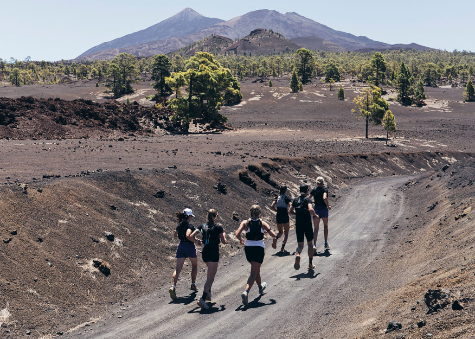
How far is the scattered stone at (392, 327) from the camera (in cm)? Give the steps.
Opposite edges: (384, 331), (402, 326)
Actual span: about 32.9 cm
Span in the image = sqrt((402 - 384)^2 + (331 - 326)^2) = 19 px
Focal length: about 410 px
Depth = focal length * actual span / span in the image = 410 * 32.9 / 19 = 709.9 cm
